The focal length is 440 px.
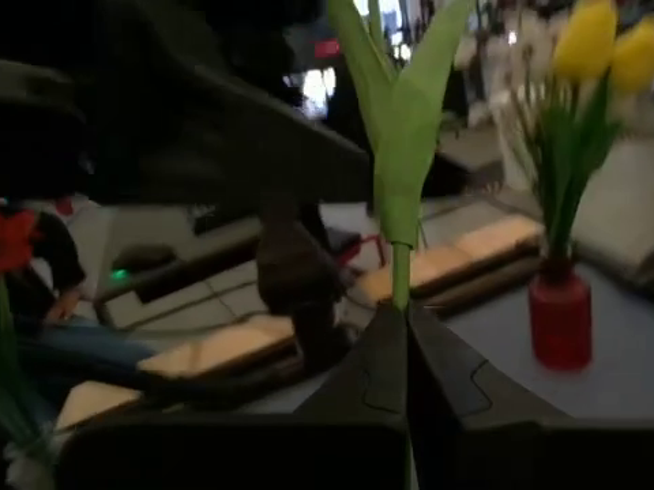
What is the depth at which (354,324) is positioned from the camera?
0.566 m

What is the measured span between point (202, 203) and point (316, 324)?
0.420 meters

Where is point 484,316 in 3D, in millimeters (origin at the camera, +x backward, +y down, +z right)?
(-541, 89, 197)

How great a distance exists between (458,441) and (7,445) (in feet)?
1.412

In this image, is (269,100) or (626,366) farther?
(626,366)

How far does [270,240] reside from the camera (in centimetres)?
49.8

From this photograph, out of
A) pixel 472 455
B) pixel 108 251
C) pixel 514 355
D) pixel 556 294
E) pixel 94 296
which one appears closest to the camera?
pixel 472 455

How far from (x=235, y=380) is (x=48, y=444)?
0.194m

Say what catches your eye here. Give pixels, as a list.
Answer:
- green stem (391, 94)

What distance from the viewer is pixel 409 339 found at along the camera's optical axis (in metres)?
0.087

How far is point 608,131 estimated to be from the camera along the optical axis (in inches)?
11.89

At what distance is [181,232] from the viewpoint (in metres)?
0.932

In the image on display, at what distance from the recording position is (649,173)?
100.98 inches

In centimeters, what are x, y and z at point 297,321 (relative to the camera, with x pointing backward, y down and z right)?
(-52.7, 9.0, -3.3)

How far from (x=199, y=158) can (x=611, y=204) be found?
2.795 meters

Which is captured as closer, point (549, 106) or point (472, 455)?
point (472, 455)

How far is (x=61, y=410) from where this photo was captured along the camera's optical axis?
0.616 m

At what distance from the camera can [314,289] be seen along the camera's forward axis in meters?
0.497
